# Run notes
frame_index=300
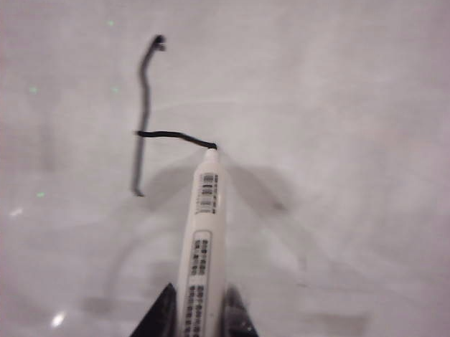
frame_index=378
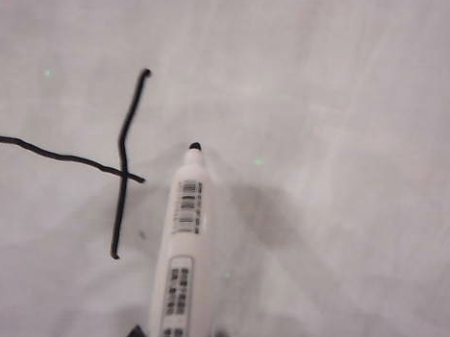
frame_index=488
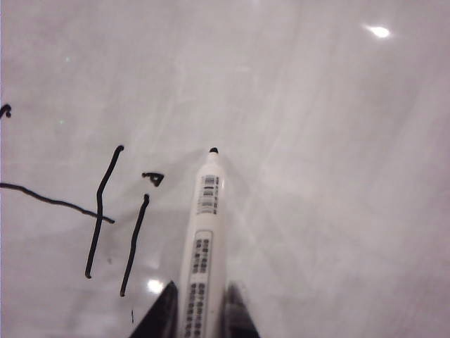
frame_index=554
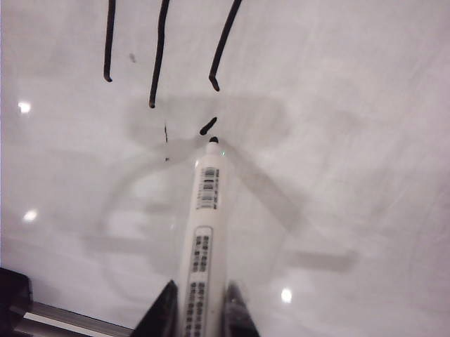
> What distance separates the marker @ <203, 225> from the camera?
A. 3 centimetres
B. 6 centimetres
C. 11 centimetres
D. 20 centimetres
C
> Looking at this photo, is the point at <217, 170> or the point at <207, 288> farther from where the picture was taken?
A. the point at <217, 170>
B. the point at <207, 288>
A
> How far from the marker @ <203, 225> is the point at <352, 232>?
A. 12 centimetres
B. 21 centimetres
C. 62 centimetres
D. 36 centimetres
A
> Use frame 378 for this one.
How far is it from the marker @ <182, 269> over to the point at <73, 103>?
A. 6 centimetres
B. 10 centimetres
B
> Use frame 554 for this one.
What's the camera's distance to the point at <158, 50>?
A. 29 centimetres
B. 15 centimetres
B
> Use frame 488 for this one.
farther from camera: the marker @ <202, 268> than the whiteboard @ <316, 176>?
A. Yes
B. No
B
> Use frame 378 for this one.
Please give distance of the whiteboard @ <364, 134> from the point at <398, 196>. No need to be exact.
3 centimetres.
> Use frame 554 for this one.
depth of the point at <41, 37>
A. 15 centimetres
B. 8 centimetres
A
